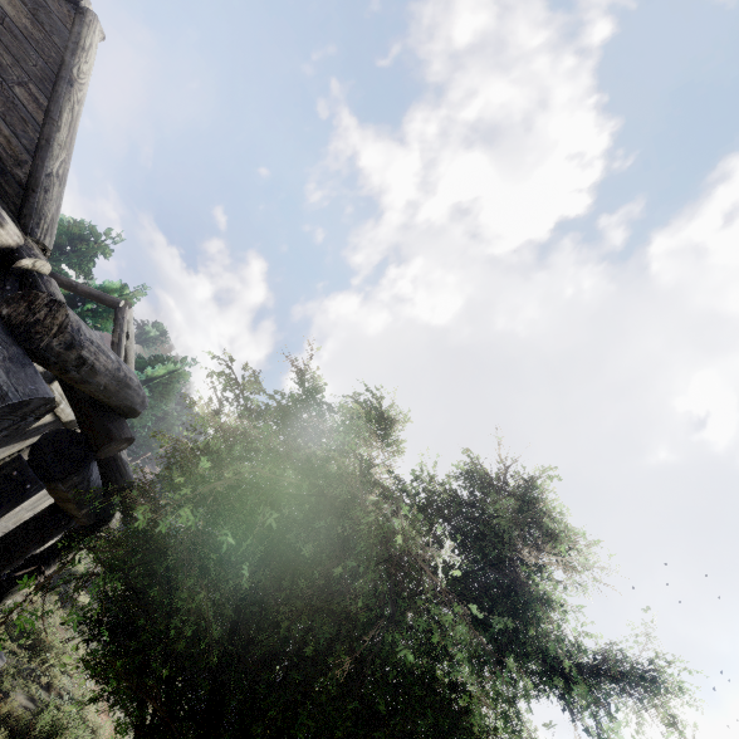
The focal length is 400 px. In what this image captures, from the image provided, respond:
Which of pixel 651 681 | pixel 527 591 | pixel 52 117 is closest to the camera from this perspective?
pixel 527 591

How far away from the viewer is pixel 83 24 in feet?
22.3

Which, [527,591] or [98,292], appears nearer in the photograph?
[527,591]

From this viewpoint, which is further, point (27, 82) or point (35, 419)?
point (27, 82)

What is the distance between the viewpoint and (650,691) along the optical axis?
471 centimetres

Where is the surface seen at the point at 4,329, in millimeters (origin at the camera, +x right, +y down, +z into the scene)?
(-2341, -247, 2511)

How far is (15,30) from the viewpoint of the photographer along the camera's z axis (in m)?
6.23

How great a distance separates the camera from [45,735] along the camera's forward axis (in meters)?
8.66

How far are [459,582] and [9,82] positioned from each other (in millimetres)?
9182

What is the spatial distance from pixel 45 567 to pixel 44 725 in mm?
5100

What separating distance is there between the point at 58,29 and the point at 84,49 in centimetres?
52

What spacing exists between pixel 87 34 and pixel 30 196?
12.5 feet

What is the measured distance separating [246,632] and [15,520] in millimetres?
10378

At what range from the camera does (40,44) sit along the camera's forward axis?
20.7 feet

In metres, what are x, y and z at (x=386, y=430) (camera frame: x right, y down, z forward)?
(0.28, 1.13, 7.31)

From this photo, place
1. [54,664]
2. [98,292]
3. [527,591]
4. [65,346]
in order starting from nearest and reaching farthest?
1. [65,346]
2. [527,591]
3. [54,664]
4. [98,292]

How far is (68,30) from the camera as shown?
667 centimetres

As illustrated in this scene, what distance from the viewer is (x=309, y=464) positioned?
104 inches

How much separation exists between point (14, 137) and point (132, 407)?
168 inches

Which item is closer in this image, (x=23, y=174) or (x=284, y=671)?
(x=284, y=671)

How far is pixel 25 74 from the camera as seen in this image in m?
5.95

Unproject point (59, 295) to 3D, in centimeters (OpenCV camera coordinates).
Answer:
(-388, -91, 493)

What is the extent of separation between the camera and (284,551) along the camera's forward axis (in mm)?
3503
